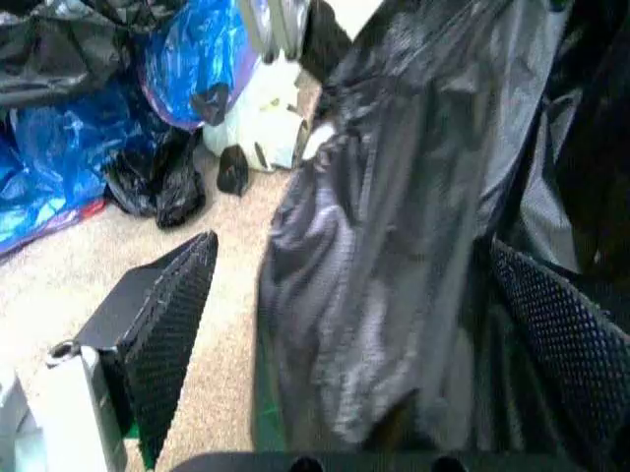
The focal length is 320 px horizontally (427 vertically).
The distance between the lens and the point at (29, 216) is 48.3 cm.
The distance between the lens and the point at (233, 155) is 50.2 cm.
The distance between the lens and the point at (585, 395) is 7.6 cm.
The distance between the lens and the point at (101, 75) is 41.8 cm.
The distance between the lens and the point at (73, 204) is 48.6 cm.
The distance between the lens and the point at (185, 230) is 47.2 cm.
